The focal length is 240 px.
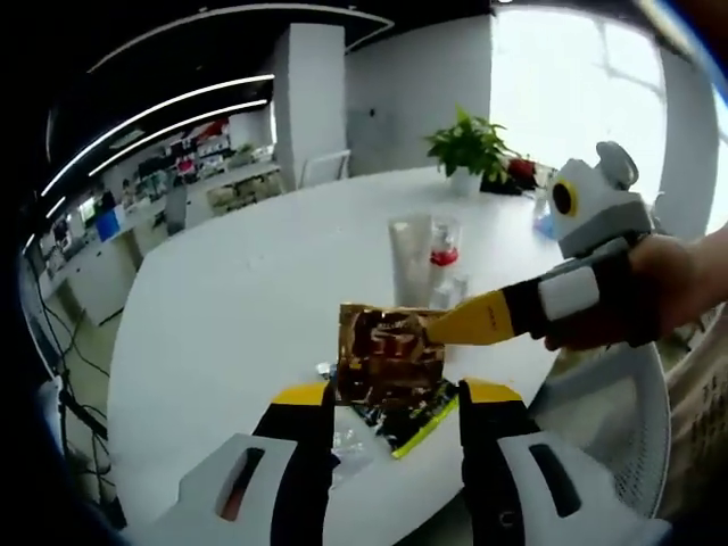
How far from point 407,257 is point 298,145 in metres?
2.590

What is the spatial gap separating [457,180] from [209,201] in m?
2.109

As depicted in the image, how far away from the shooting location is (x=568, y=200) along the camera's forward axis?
0.128 metres

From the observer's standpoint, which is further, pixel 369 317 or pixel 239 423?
pixel 239 423

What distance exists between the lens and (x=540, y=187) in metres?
1.263

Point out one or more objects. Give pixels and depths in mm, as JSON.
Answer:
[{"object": "gold sachet", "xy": [390, 355], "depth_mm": 132}]

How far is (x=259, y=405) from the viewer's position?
9.75 inches

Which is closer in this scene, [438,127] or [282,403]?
[282,403]

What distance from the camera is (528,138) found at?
5.395 feet

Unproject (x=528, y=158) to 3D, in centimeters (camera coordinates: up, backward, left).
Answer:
(77.0, -119.2, -88.9)

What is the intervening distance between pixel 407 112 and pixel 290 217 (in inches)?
93.24

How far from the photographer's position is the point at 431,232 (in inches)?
10.38

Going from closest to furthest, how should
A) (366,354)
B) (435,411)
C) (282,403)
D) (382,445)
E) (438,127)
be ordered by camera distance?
(282,403), (366,354), (382,445), (435,411), (438,127)

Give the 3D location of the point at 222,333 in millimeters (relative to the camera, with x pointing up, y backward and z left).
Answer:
(-92, -341, 287)

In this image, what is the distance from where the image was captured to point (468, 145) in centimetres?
81.2

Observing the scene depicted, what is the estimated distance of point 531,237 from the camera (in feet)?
2.112

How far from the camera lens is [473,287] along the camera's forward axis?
1.457 feet

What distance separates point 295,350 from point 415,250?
0.735 ft
